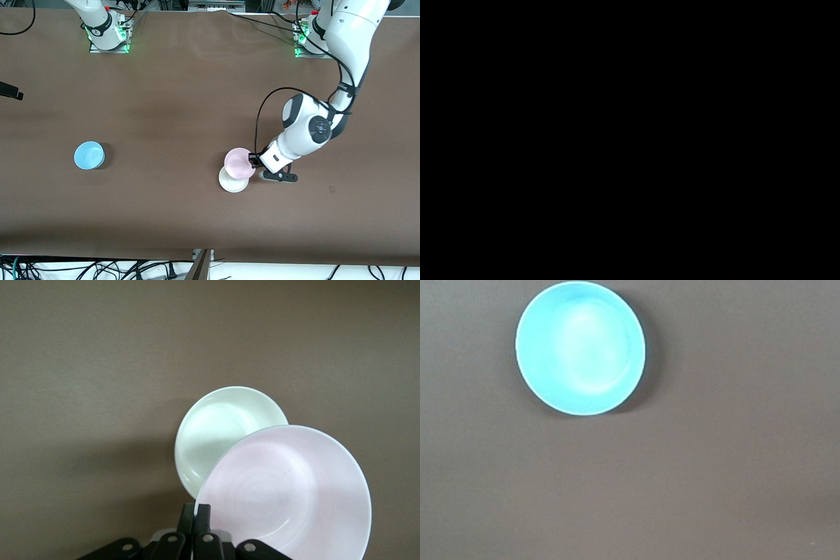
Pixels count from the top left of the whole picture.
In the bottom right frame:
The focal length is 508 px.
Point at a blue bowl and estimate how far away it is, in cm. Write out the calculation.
Position in the image: (578, 348)
Opposite edges: (580, 281), (580, 415)
Span in pixels = 415 − 281 = 134 px
Actual span ≈ 12.3 cm
Distance from the camera = focal length × actual span ÷ span in pixels = 508 × 12.3 ÷ 134 = 46.6 cm
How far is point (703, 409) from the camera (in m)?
0.523
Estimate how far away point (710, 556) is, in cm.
57.9
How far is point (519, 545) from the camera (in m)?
0.581
